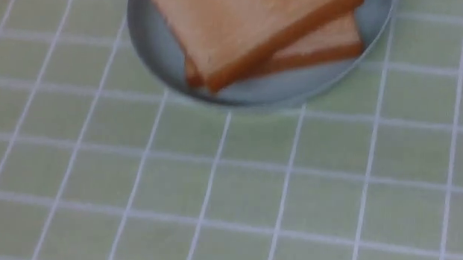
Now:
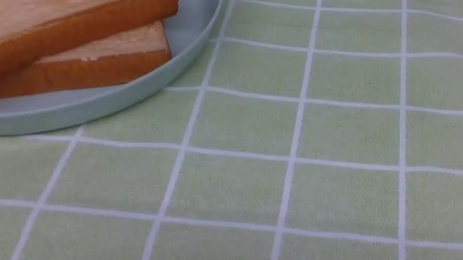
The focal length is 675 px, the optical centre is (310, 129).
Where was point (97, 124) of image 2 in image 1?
[315, 100]
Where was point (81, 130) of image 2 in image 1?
[305, 105]
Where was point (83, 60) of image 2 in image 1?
[302, 55]
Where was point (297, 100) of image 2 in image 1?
[457, 73]
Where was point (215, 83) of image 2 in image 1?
[394, 58]
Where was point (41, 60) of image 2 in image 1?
[274, 55]
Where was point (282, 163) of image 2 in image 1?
[448, 131]
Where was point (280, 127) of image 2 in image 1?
[446, 98]
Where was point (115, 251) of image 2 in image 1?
[343, 200]
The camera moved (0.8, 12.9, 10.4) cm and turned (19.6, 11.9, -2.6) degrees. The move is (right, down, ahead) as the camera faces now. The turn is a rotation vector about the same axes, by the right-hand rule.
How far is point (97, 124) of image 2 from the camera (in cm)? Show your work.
In image 1: (315, 100)
Lens distortion: small
Without the rotation = (315, 100) rotated by (-19.6, -11.9, 2.6) degrees = (164, 337)
Shift in y = 337 - 124 = 213 px
Pixels from centre = 337 - 129 = 208 px
Depth = (focal length * move down - pixels from centre * move ahead) / shift = (675 * 12.9 - 208 * 10.4) / 213 = (8707.5 - 2163.2) / 213 = 6544.3 / 213 = 30.7 cm
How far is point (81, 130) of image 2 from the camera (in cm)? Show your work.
In image 1: (305, 105)
Lens distortion: small
Without the rotation = (305, 105) rotated by (-19.6, -11.9, 2.6) degrees = (153, 342)
Shift in y = 342 - 130 = 212 px
Pixels from centre = 342 - 129 = 213 px
Depth = (focal length * move down - pixels from centre * move ahead) / shift = (675 * 12.9 - 213 * 10.4) / 212 = (8707.5 - 2215.2) / 212 = 6492.3 / 212 = 30.6 cm
